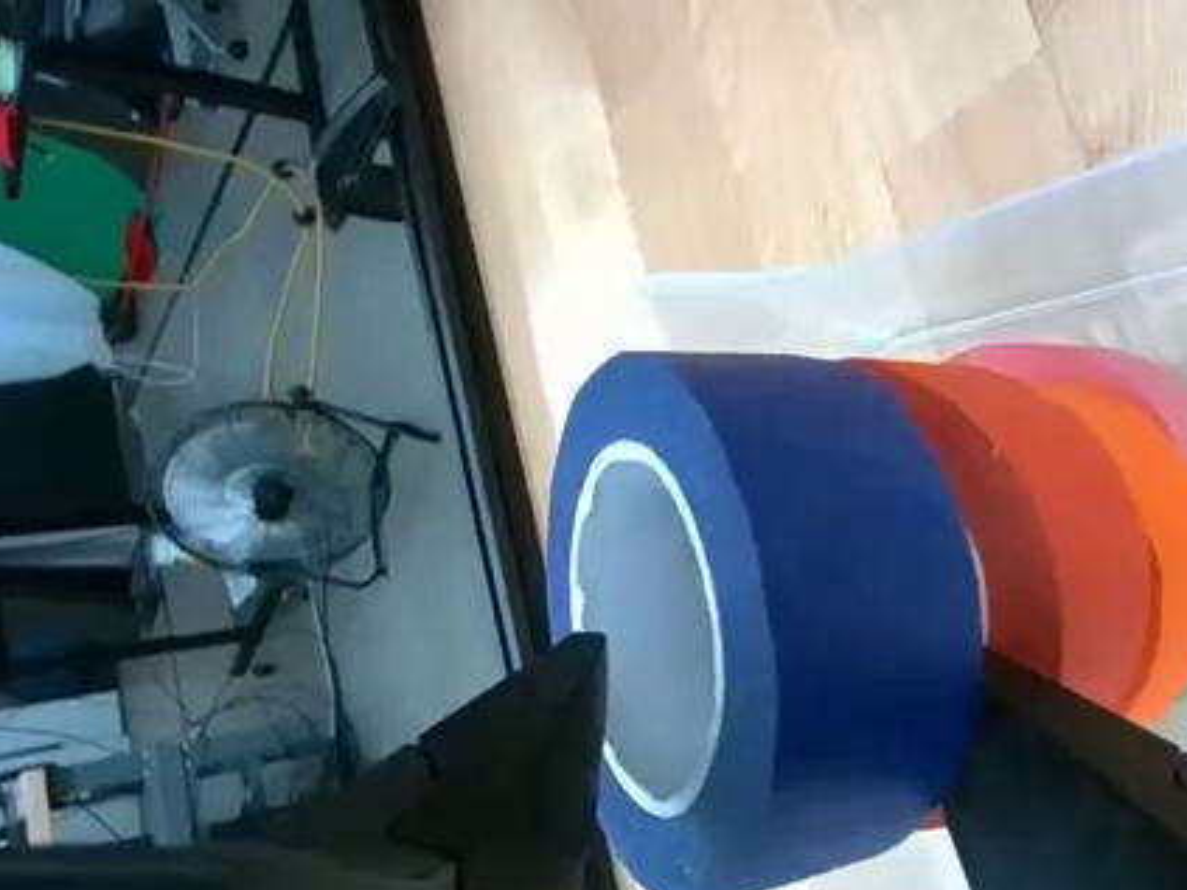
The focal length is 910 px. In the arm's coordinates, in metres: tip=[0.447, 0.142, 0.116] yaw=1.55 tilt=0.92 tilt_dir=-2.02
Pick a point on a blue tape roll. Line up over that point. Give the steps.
Blue tape roll: pixel (753, 647)
Going straight down, the gripper lands at: (762, 673)
Gap right in the image ≈ 0.018 m
Gap up in the image ≈ 0.007 m
Image right, in the arm's axes = (cos(yaw), sin(yaw)) = (cos(1.55), sin(1.55)) = (0.021, 1.000)
Image up, in the arm's axes = (-sin(yaw), cos(yaw)) = (-1.000, 0.021)
Move = gap right × image right + gap up × image up = 0.018 × (0.021, 1.000) + 0.007 × (-1.000, 0.021) = (-0.007, 0.018) m
Goal = tip + move = (0.447, 0.142) + (-0.007, 0.018) = (0.440, 0.160) m
Distance to move = √((-0.007)² + 0.018²) = 0.019 m
Lined up before the move (within 0.02 m)? 0.019 < 0.02, so yes
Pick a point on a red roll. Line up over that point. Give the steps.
Red roll: pixel (1070, 529)
Going straight down, the gripper lands at: (762, 673)
Gap right in the image ≈ 0.024 m
Gap up in the image ≈ 0.016 m
Image right, in the arm's axes = (cos(yaw), sin(yaw)) = (cos(1.55), sin(1.55)) = (0.021, 1.000)
Image up, in the arm's axes = (-sin(yaw), cos(yaw)) = (-1.000, 0.021)
Move = gap right × image right + gap up × image up = 0.024 × (0.021, 1.000) + 0.016 × (-1.000, 0.021) = (-0.015, 0.024) m
Goal = tip + move = (0.447, 0.142) + (-0.015, 0.024) = (0.432, 0.166) m
Distance to move = √((-0.015)² + 0.024²) = 0.028 m
Lined up before the move (within 0.02 m)? 0.028 ≥ 0.02, so no
